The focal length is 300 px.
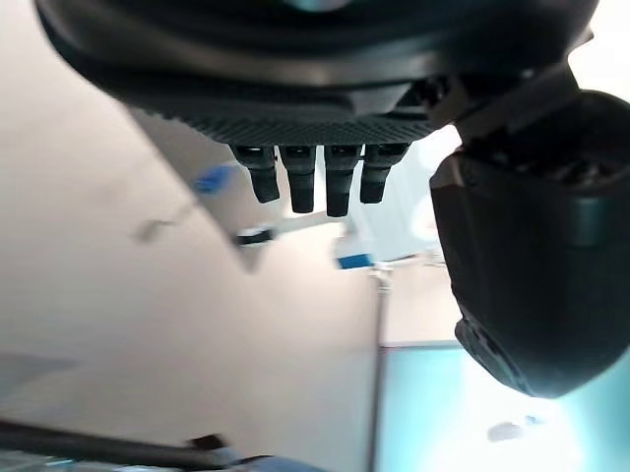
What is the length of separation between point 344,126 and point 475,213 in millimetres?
33

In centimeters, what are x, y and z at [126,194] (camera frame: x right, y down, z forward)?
(-46.6, -12.2, 69.1)

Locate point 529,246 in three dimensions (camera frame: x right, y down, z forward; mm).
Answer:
(36, 0, 53)

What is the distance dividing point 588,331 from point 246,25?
0.289 feet

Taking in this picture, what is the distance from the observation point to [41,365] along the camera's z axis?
51.8cm

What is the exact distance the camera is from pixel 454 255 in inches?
2.72

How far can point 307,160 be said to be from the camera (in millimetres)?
132

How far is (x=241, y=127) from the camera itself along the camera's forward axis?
0.065m

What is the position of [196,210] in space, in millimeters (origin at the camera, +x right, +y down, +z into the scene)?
(-390, -107, 883)

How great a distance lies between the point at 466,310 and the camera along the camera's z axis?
0.269ft

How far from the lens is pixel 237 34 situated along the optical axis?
0.044 metres

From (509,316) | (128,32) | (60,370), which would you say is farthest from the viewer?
(60,370)

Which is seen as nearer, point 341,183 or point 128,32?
point 128,32

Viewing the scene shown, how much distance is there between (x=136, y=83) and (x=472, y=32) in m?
0.055

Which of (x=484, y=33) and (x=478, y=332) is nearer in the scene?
(x=484, y=33)

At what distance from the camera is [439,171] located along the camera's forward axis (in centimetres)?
6.8

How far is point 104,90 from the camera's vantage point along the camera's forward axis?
0.054m

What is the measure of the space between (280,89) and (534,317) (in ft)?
0.246

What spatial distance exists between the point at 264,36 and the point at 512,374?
9.8 cm

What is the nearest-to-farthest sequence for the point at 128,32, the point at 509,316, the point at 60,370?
the point at 128,32 < the point at 509,316 < the point at 60,370

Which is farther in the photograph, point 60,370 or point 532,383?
point 60,370

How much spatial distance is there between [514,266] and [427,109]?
0.035m

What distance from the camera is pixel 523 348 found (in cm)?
7.6
